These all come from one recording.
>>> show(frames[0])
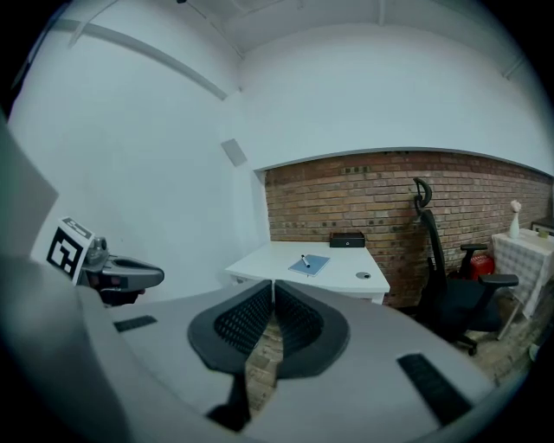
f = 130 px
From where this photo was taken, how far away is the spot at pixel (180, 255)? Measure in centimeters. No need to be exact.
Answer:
63 centimeters
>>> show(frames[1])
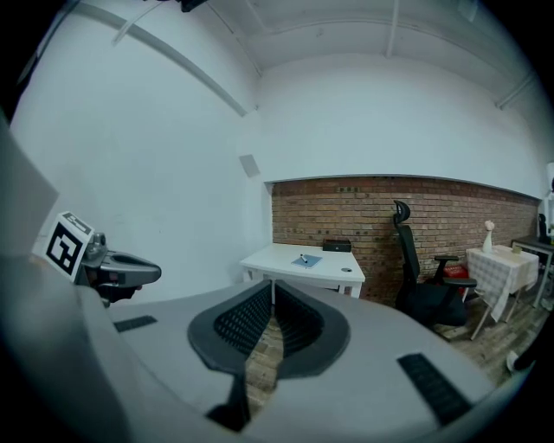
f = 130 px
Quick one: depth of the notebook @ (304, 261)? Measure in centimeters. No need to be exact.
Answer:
87 centimeters
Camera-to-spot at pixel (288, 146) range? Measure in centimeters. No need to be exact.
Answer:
118 centimeters
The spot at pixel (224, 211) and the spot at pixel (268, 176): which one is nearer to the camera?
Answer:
the spot at pixel (224, 211)
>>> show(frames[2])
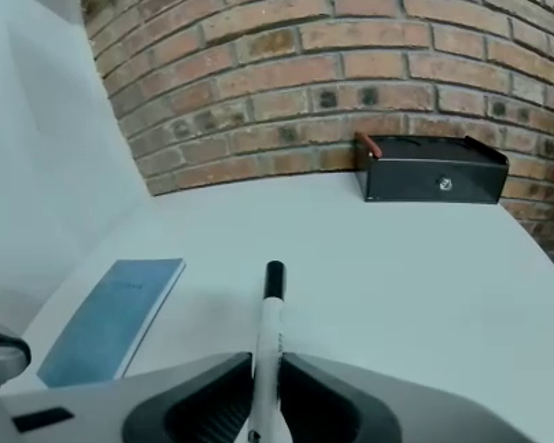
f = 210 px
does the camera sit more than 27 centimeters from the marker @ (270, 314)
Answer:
no
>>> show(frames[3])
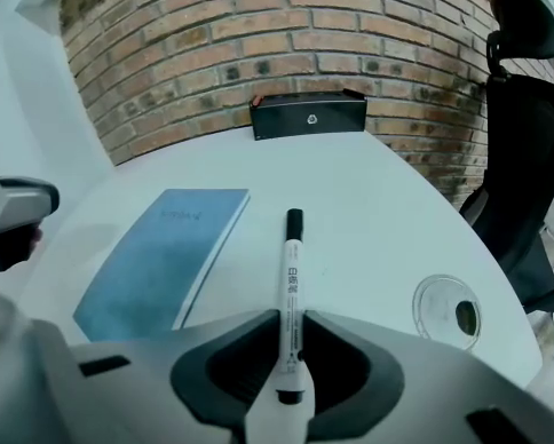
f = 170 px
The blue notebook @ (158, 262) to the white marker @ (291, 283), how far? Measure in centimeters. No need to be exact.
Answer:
14 centimeters
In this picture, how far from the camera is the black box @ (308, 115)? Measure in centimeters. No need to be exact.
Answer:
32 centimeters
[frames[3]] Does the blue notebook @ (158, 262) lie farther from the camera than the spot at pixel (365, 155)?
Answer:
no
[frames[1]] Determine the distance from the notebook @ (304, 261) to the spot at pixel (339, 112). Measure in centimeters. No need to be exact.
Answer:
137 centimeters
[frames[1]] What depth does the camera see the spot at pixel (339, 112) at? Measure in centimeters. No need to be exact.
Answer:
98 centimeters
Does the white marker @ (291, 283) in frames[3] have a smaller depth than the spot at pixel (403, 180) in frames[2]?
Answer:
yes
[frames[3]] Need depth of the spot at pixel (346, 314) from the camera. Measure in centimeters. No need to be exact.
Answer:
10 centimeters
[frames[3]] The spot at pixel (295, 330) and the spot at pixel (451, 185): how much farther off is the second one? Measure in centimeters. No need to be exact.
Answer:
48 centimeters
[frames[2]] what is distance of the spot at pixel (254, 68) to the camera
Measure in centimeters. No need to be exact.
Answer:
36 centimeters
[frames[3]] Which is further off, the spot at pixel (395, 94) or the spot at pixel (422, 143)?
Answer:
the spot at pixel (422, 143)
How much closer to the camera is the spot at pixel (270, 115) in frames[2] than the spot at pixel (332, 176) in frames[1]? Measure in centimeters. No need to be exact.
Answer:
70 centimeters
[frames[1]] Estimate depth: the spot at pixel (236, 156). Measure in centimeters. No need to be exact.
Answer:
113 centimeters
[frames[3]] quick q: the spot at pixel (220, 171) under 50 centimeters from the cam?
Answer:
yes
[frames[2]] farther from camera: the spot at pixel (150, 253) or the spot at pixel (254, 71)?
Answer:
the spot at pixel (254, 71)
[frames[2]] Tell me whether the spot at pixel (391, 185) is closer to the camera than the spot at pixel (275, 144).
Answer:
yes
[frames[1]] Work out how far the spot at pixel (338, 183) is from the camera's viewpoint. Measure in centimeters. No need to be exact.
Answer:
118 centimeters
